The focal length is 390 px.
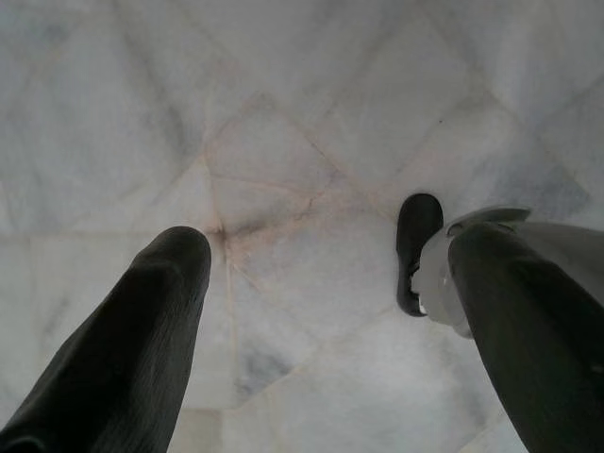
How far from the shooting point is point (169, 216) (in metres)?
0.62

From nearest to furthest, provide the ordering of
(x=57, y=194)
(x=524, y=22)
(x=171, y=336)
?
(x=171, y=336)
(x=524, y=22)
(x=57, y=194)

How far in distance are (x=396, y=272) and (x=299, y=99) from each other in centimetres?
30.4

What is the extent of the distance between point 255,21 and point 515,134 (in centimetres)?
42.9

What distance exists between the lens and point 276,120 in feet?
1.95

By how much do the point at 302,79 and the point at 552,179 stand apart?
40.2 cm

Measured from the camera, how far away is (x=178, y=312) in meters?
0.07

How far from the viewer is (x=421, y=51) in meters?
0.57

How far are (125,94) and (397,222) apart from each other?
0.48 metres

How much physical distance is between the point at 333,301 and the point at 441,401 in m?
0.23

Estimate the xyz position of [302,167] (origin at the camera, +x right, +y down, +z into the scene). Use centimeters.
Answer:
(-0.1, -9.3, 59.5)

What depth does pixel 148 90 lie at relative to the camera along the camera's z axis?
61.7 cm

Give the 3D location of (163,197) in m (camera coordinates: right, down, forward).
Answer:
(-0.225, -0.049, 0.623)

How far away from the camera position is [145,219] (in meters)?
0.63

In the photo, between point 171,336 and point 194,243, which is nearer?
point 171,336

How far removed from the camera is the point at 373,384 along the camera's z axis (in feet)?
2.01

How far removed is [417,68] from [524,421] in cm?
58.1

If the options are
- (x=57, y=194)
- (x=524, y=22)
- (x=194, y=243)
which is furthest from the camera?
(x=57, y=194)

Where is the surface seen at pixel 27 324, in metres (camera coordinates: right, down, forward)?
(-0.476, 0.166, 0.666)

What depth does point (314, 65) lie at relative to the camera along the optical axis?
1.915ft

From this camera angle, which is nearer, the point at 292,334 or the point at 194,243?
the point at 194,243

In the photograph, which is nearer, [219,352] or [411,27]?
[411,27]

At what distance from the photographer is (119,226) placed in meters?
0.63
